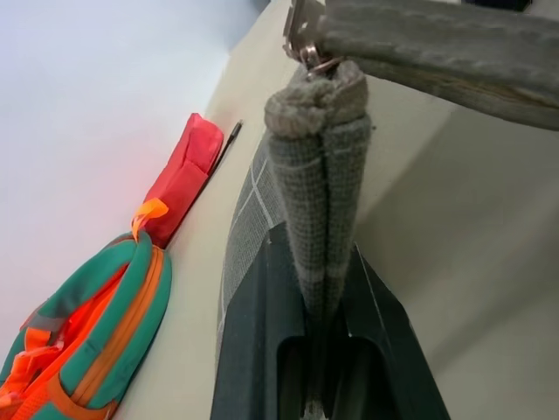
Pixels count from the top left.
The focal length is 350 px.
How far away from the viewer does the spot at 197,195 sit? 47.4 centimetres
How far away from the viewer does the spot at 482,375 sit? 8.2 centimetres
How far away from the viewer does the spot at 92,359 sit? 34.1 centimetres
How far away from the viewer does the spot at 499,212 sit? 9.8 centimetres
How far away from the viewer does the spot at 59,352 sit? 36.5 centimetres
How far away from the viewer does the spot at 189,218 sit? 46.0 centimetres
